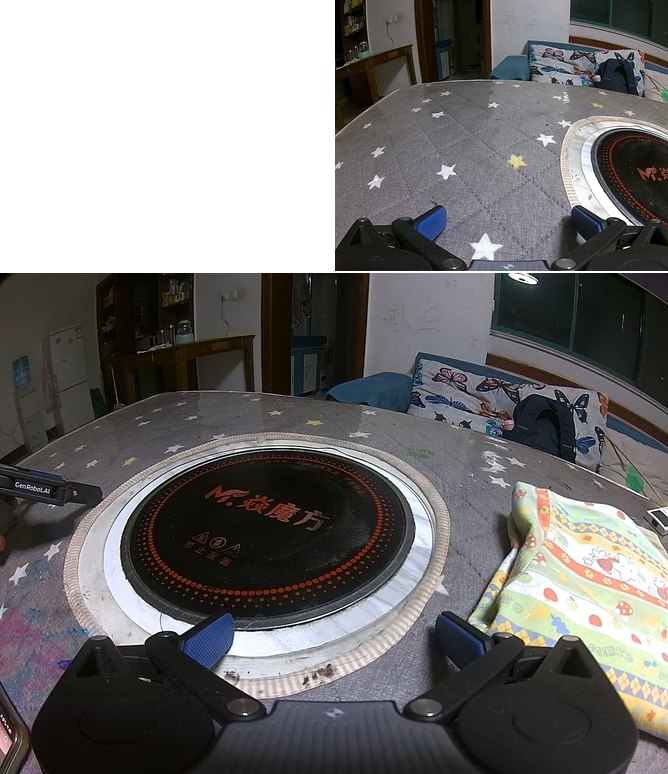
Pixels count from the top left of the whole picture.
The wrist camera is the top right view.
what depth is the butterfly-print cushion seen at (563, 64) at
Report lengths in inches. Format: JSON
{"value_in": 58.6}

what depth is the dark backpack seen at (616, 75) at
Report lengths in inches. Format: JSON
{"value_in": 47.3}

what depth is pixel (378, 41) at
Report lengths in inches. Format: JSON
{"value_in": 74.2}

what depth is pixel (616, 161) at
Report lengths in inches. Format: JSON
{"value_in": 8.1}

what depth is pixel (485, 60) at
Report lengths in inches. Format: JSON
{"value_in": 74.0}

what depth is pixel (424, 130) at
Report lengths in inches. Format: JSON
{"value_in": 10.5}

